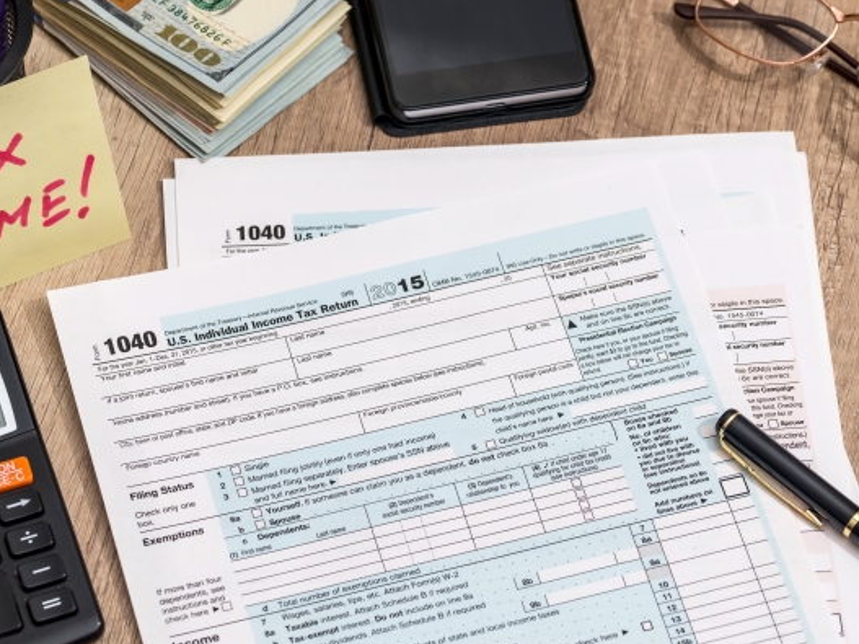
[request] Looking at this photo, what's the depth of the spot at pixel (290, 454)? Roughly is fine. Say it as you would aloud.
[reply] Five hundred fifty-nine millimetres.
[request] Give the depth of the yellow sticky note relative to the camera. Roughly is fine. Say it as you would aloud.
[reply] Five hundred fifty-four millimetres.
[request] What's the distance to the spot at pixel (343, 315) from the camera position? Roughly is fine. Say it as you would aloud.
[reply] Five hundred seventy-nine millimetres.
